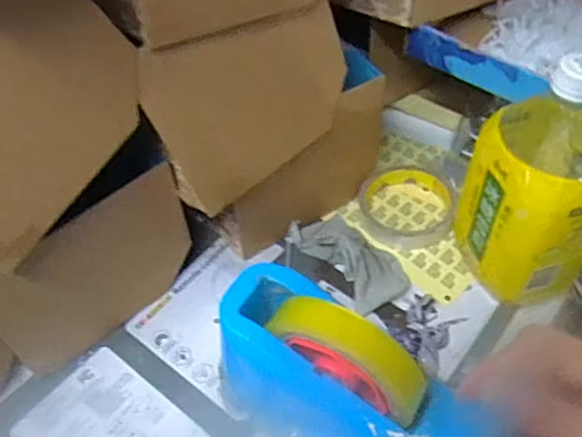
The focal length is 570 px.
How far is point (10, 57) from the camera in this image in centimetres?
30.1

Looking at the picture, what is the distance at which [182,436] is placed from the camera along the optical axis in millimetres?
410

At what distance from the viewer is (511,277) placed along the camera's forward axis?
0.430m

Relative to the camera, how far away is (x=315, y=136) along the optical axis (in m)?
0.449

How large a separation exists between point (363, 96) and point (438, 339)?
204 millimetres

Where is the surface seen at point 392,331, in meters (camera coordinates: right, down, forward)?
(0.081, 0.090, 0.455)

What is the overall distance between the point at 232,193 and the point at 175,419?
0.563 feet

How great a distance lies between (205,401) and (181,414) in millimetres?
19

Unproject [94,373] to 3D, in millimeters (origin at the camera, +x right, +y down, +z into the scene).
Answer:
(-154, 121, 443)

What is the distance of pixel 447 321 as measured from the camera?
1.504 ft

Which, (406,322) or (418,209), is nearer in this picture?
(406,322)

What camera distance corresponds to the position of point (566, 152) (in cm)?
43.3

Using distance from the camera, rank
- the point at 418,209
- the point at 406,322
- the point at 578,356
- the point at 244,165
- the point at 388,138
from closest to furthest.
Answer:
the point at 578,356
the point at 244,165
the point at 406,322
the point at 418,209
the point at 388,138

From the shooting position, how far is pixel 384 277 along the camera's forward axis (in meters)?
0.482

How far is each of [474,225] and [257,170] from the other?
0.582ft

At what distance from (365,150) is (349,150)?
0.027m

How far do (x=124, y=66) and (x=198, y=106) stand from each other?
2.10 inches

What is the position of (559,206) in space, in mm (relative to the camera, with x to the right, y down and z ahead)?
(173, -8, 365)

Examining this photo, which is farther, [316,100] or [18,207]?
[316,100]

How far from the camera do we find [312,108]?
43.5cm

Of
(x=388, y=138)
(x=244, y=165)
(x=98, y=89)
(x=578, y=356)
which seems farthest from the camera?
(x=388, y=138)

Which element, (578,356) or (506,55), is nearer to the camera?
(578,356)

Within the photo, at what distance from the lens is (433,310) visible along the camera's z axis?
0.466 m
